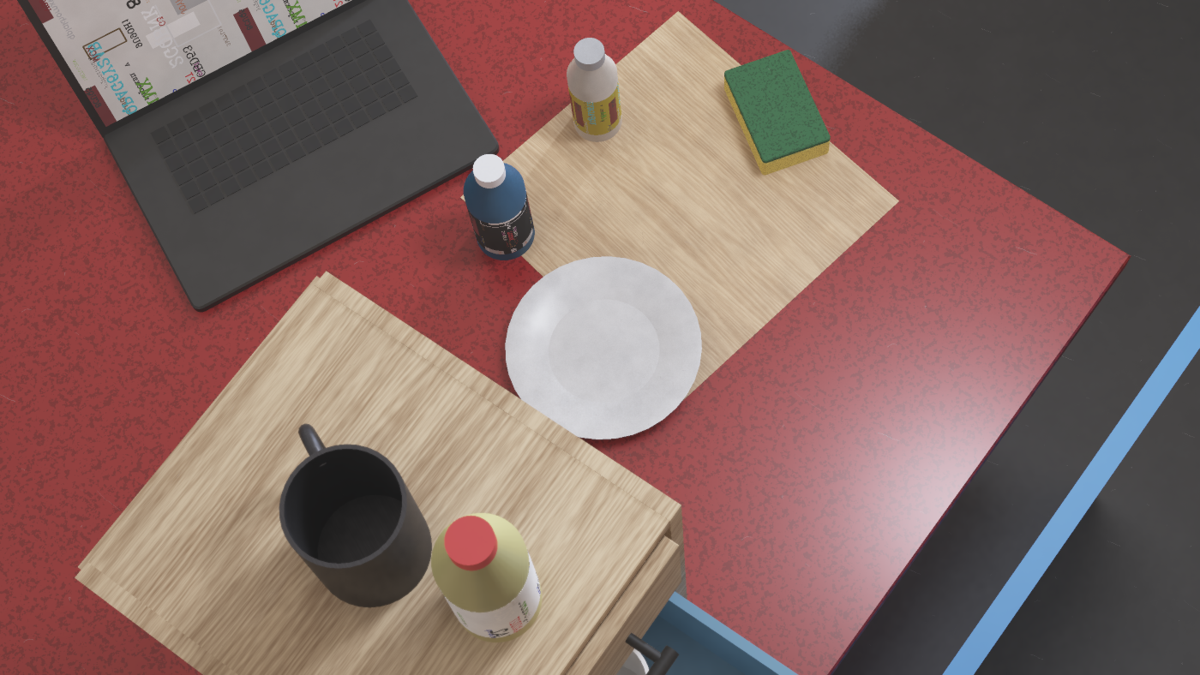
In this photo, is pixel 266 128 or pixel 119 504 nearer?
pixel 119 504

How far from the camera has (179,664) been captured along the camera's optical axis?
1650 millimetres

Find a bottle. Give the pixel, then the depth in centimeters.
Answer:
(499,208), 168.7 centimeters

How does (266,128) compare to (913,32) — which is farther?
(913,32)

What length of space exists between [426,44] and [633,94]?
23.0cm

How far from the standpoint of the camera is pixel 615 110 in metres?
1.788

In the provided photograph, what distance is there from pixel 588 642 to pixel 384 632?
13.7 centimetres

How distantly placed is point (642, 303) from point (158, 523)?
2.217 feet

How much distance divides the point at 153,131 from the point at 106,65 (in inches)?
3.42

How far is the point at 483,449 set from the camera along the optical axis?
119.7 cm

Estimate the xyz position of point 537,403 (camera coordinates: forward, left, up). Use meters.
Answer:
(1.710, 0.061, -0.065)

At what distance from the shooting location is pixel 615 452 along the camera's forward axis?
170.2 centimetres

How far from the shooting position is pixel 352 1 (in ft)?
6.207

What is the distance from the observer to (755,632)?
5.343ft

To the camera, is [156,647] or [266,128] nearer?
[156,647]

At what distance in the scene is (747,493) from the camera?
1.679m

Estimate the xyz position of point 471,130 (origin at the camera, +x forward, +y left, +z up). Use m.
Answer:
(1.831, 0.134, 0.216)

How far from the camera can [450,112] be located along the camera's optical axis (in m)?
1.841
